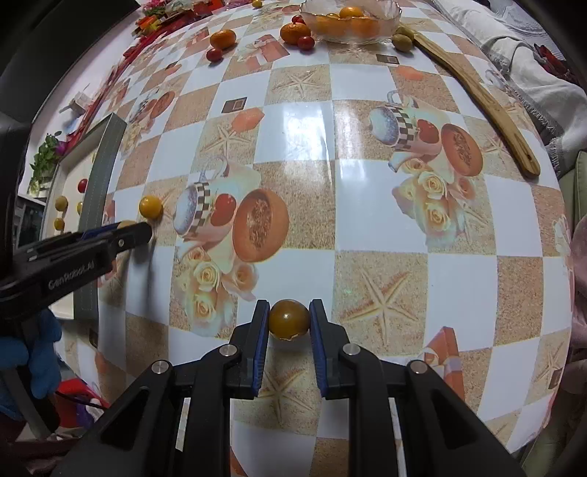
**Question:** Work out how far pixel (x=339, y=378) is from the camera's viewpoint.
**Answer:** Its depth is about 2.5 inches.

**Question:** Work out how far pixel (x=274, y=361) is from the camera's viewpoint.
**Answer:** Its depth is about 5.3 inches.

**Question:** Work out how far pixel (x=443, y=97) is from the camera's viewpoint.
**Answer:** Its depth is about 5.5 inches.

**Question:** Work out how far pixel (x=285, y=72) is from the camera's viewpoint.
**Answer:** Its depth is about 7.2 inches.

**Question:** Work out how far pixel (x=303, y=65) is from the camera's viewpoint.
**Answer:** Its depth is about 7.1 inches.

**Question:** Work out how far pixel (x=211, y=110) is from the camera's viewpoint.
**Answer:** Its depth is about 7.6 inches.

